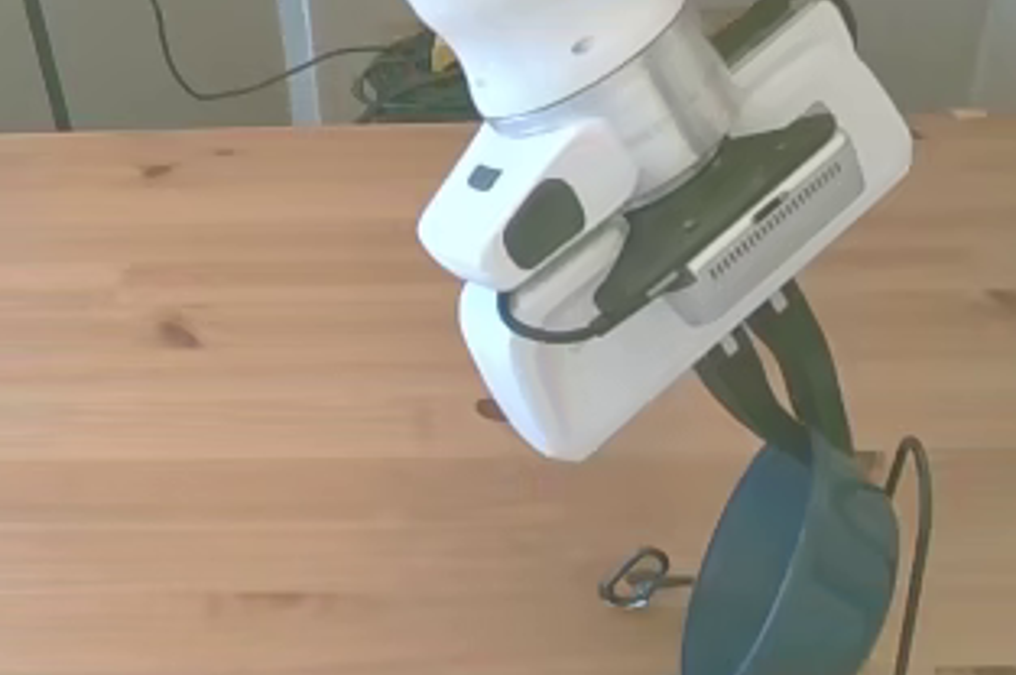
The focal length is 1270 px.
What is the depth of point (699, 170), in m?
0.465
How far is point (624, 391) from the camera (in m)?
0.482
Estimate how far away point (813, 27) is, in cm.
50.5
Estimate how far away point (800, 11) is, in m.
0.503
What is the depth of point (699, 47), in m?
0.452
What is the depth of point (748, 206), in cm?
49.0
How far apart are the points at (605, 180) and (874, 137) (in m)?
0.133
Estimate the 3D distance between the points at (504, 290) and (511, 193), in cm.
3.4
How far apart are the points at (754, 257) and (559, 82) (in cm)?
11.8
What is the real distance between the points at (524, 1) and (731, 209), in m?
0.126
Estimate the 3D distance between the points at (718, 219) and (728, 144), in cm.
2.9
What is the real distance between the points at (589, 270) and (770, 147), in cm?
9.0
